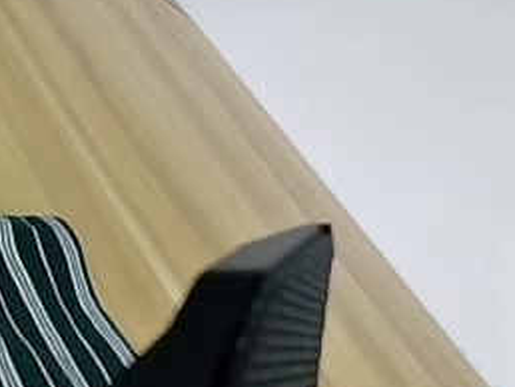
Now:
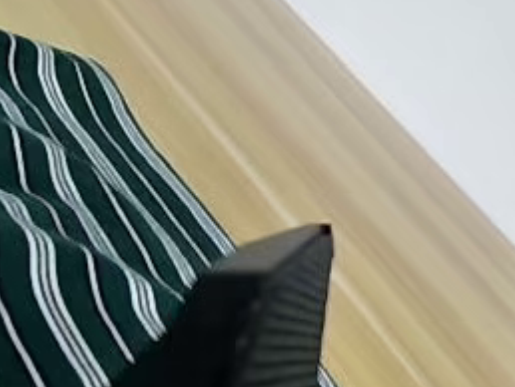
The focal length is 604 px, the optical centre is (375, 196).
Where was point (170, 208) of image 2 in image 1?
[96, 368]
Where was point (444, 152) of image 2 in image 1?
[407, 277]
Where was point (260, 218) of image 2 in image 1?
hidden
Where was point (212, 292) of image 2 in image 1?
on the gripper
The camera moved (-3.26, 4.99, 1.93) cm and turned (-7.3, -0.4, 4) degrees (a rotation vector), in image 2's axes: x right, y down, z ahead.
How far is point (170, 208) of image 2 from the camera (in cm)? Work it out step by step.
In image 1: (96, 368)
Lens distortion: small
Corrected for the turn = (96, 368) rotated by (7.3, 0.4, -4) degrees = (119, 305)
Parallax in y = 305 − 208 = 97 px
Pixels from centre = 305 − 196 = 109 px
Depth = (focal length × move down − pixels from centre × move ahead) ÷ parallax = (604 × 4.99 − 109 × 1.93) ÷ 97 = (3013.96 − 210.37) ÷ 97 = 2803.59 ÷ 97 = 28.9 cm
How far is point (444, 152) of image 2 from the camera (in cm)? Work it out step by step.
In image 1: (407, 277)
Lens distortion: small
Corrected for the turn = (407, 277) rotated by (7.3, 0.4, -4) degrees = (414, 197)
Parallax in y = 197 − 152 = 45 px
Pixels from centre = 197 − 196 = 1 px
Depth = (focal length × move down − pixels from centre × move ahead) ÷ parallax = (604 × 4.99 − 1 × 1.93) ÷ 45 = (3013.96 − 1.93) ÷ 45 = 3012.03 ÷ 45 = 66.9 cm
